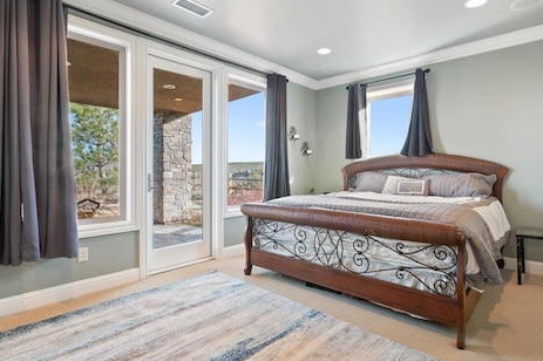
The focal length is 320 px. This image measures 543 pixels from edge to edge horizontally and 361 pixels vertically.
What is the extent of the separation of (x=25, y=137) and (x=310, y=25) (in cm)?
270

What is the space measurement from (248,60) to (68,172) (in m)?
2.52

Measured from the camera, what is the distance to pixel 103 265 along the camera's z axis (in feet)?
9.87

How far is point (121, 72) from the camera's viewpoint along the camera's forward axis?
3194mm

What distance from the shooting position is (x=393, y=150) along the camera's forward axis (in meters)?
4.48

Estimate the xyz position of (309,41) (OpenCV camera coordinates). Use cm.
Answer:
(44, -161, 372)

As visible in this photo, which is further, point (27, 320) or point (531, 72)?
point (531, 72)

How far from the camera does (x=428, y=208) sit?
2.40 m

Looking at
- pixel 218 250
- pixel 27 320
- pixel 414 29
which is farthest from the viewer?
pixel 218 250

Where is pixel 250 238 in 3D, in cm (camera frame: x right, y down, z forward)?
(-21, 60, 337)

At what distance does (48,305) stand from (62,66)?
1912 mm

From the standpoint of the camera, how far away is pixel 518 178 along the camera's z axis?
3.44m

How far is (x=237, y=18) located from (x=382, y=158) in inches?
104

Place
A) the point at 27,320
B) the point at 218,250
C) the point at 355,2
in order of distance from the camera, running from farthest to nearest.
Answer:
1. the point at 218,250
2. the point at 355,2
3. the point at 27,320

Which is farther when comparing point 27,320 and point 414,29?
point 414,29

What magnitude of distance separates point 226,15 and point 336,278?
2.63 metres

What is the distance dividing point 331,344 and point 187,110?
2.88 metres

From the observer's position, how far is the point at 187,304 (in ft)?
8.67

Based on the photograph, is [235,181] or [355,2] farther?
[235,181]

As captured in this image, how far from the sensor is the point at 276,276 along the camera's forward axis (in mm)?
3307

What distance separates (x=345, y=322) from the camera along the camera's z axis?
7.56 feet

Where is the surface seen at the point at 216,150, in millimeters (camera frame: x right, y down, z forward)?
(-665, -367, 3958)

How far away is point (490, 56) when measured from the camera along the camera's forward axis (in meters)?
3.59
